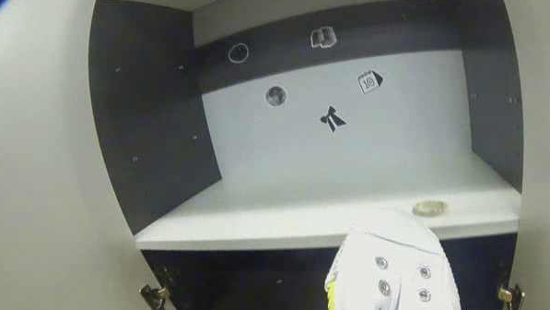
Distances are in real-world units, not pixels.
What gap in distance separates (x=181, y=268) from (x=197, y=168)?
0.697 ft

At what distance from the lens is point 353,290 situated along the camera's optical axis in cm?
12.9

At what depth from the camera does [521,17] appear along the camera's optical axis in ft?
0.446

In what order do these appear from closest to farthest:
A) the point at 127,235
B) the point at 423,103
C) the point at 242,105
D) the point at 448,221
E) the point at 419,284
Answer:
the point at 419,284
the point at 448,221
the point at 127,235
the point at 423,103
the point at 242,105

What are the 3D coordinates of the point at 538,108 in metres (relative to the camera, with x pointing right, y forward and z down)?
(0.178, 0.144, -0.051)

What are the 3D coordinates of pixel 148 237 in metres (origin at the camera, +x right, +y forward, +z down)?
(-0.180, 0.363, 0.114)

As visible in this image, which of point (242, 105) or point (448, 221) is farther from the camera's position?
point (242, 105)

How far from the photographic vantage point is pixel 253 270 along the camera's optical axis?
526 millimetres

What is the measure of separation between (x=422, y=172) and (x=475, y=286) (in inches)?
8.49

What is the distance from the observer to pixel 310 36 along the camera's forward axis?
0.482 m

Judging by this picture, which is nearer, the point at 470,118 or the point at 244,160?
the point at 470,118

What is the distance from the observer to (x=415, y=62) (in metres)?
0.425

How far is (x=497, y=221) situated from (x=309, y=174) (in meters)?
0.364

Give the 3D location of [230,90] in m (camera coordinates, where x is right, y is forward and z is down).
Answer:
(-0.091, 0.560, -0.142)

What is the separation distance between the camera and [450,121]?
42.4 cm

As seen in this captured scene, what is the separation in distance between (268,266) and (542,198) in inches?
19.21

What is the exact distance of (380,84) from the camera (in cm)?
45.7

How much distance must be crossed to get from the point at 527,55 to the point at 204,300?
21.96 inches

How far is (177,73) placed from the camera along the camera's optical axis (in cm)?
52.4

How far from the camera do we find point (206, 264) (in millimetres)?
480

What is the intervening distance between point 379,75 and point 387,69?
18mm

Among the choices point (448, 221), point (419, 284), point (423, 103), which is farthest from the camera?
point (423, 103)

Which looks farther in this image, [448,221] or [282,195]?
[282,195]
